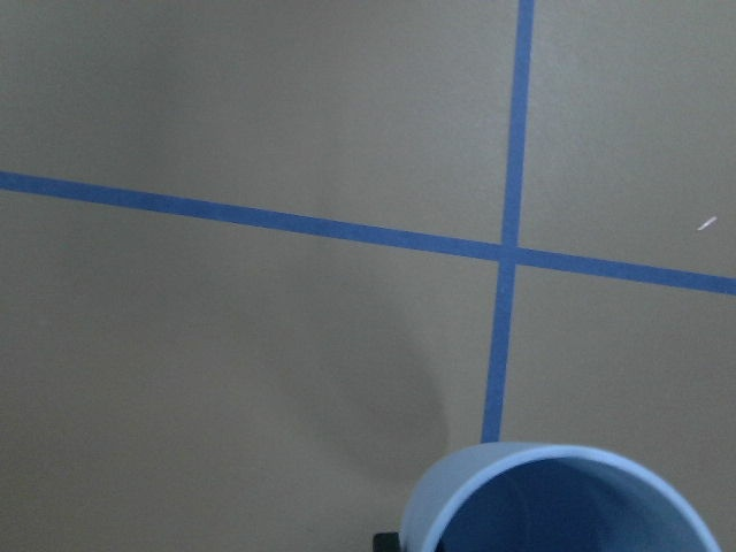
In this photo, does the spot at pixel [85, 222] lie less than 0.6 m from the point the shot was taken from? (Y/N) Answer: Y
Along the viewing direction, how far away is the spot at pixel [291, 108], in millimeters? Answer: That's 313 mm.
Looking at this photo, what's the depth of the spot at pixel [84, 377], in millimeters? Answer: It's 279 mm away.
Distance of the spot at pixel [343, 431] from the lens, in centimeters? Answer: About 28.5 cm from the camera.
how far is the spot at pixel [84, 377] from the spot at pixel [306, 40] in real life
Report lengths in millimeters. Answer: Roughly 228 mm in a straight line.
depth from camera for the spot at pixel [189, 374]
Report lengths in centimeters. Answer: Roughly 28.3 cm from the viewpoint.
